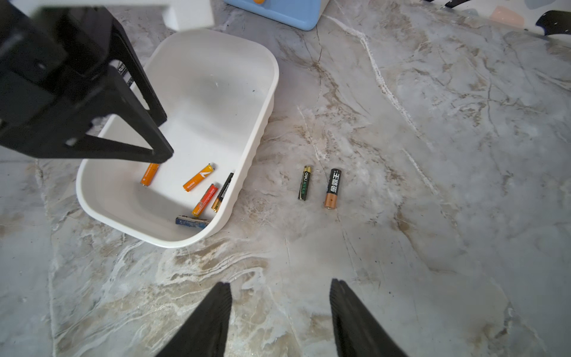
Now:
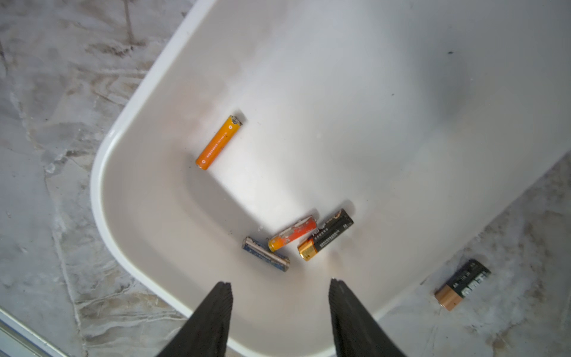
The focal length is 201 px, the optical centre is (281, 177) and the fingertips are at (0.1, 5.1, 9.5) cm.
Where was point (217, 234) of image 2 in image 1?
[159, 222]
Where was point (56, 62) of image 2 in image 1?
[69, 169]
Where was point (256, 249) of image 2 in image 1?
[185, 218]
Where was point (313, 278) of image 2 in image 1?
[221, 218]
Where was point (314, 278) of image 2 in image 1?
[221, 218]
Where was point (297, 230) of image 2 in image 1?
[206, 195]
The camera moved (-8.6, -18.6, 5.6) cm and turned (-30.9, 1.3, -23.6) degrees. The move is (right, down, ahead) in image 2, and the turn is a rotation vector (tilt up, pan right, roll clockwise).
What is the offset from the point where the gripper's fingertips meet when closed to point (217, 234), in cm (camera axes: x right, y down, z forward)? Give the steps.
Same point in image 1: (159, 222)
Lens distortion: small
Without the rotation = (159, 222) rotated by (30.9, -1.3, 23.6) degrees = (155, 52)
Parallax in y = 52 - 234 = -182 px
Pixels from centre = 52 - 177 = -125 px
Depth = (focal length · move down - pixels from centre · move ahead) / parallax = (201 · (-18.6) - (-125) · 5.6) / (-182) = (-3738.6 - (-700)) / (-182) = -3038.6 / (-182) = 16.7 cm
Right of the camera ≈ -5.4 cm
Down from the camera ≈ 4.5 cm
Offset = (right, down, depth) - fingertips = (-5.4, 4.5, 16.7) - (0.1, 5.1, 9.5) = (-5.5, -0.6, 7.2) cm
Between the fingers? no
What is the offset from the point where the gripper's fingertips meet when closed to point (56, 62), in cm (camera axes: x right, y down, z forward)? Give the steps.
Same point in image 1: (69, 169)
Lens distortion: small
Without the rotation = (69, 169) rotated by (30.9, -1.3, 23.6) degrees = (34, -88)
Parallax in y = -88 - 62 = -150 px
Pixels from centre = -88 - 177 = -265 px
Depth = (focal length · move down - pixels from centre · move ahead) / parallax = (201 · (-18.6) - (-265) · 5.6) / (-150) = (-3738.6 - (-1484)) / (-150) = -2254.6 / (-150) = 15.0 cm
Right of the camera ≈ -16.9 cm
Down from the camera ≈ -8.0 cm
Offset = (right, down, depth) - fingertips = (-16.9, -8.0, 15.0) - (0.1, 5.1, 9.5) = (-17.0, -13.1, 5.5) cm
Between the fingers? no
